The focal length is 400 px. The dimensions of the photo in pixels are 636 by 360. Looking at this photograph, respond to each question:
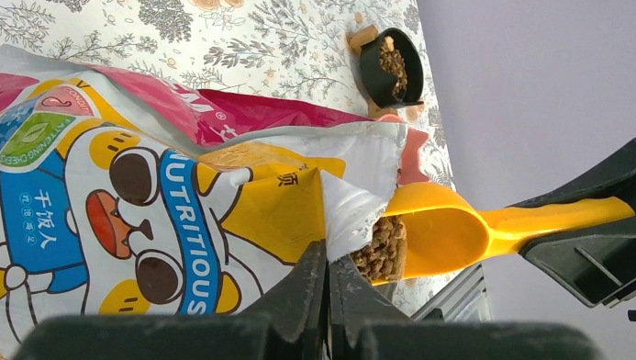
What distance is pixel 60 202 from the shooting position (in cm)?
18.1

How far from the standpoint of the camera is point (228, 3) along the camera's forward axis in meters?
0.49

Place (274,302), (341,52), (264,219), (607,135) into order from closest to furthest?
1. (274,302)
2. (264,219)
3. (341,52)
4. (607,135)

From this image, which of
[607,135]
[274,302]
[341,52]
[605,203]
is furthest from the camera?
[607,135]

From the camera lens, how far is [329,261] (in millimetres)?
120

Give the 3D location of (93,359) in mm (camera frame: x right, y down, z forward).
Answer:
(-18, 15, 32)

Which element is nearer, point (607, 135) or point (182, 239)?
point (182, 239)

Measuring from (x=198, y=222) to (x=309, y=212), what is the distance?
0.154ft

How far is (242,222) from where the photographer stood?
0.515ft

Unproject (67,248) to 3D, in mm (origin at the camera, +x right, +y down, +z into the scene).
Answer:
(-113, 31, 179)

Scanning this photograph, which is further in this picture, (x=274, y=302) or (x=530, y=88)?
(x=530, y=88)

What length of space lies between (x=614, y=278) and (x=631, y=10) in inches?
23.24

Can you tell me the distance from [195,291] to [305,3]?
520 mm

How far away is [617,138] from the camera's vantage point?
66.0cm

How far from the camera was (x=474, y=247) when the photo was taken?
222 mm

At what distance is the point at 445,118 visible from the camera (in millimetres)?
854

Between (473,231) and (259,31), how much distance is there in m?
0.41

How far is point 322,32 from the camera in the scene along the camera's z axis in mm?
601

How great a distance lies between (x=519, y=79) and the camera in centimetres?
74.4

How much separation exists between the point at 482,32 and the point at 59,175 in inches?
30.98

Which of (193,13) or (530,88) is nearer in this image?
(193,13)

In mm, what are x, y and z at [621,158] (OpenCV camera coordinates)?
(205, -15, 258)

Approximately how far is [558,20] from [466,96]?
0.20 metres
